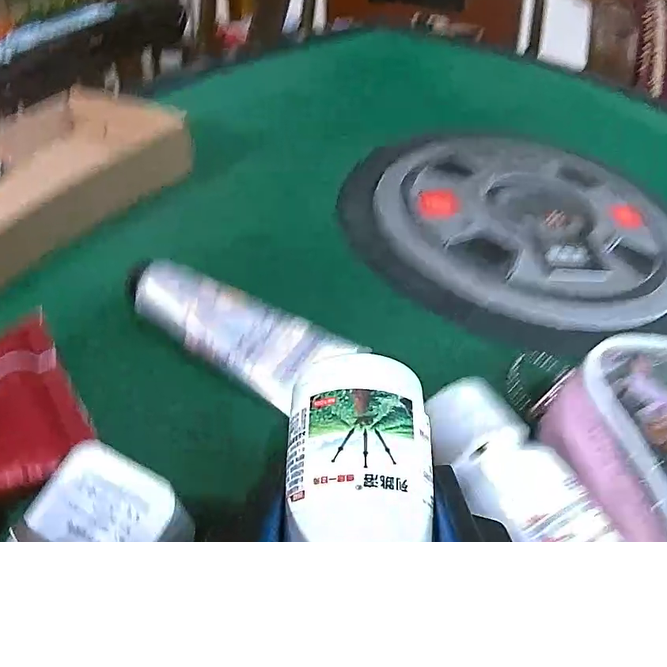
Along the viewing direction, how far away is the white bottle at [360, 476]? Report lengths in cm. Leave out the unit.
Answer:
9.1
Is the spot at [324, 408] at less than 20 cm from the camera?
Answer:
yes
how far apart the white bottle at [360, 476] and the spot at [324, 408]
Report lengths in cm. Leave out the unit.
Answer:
1.9
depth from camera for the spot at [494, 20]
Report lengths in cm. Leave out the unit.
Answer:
198.8
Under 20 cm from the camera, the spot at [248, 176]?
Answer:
no
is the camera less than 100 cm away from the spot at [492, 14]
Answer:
no
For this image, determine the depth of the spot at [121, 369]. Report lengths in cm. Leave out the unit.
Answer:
18.0
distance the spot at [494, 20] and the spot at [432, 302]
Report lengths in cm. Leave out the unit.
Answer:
226.9
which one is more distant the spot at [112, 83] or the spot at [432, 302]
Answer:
spot at [112, 83]
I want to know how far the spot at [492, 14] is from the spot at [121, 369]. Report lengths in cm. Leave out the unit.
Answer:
234.4
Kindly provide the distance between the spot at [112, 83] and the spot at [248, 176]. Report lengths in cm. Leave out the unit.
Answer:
191.9
